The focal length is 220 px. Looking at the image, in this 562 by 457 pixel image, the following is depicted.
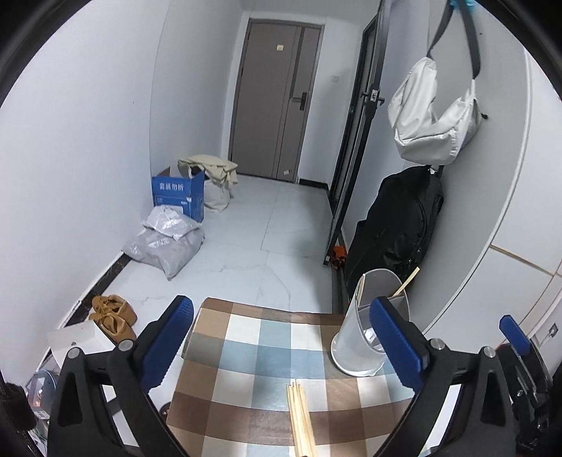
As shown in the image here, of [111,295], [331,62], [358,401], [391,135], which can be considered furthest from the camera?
[331,62]

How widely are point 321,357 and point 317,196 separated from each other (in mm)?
2102

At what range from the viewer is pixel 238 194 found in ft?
6.678

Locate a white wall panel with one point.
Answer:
[492, 210]

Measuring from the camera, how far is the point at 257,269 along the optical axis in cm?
119.2

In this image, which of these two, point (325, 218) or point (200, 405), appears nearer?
point (200, 405)

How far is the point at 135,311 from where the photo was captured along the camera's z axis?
78.7 cm

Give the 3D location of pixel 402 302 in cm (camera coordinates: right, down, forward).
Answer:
(21.0, 10.7, 31.8)

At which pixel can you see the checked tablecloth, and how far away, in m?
(260, 351), 0.361 m

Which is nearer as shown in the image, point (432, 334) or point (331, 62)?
point (432, 334)

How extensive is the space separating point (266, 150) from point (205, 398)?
2.530m

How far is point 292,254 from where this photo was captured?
1360 millimetres

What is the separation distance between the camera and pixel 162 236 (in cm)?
107.9

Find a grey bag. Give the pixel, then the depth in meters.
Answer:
(432, 116), 0.389 meters

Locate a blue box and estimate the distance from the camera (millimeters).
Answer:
(179, 196), 1208 millimeters

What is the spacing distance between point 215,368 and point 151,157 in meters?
1.279

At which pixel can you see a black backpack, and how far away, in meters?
[397,225], 0.516 meters

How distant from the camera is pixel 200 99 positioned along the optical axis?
4.890ft

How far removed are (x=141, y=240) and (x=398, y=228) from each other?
3.954 ft

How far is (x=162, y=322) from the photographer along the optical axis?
0.262 feet

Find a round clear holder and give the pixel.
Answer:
(365,337)

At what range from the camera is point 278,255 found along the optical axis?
1.331 meters

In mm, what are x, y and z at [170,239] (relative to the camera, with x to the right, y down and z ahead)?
(-598, 0, 1074)
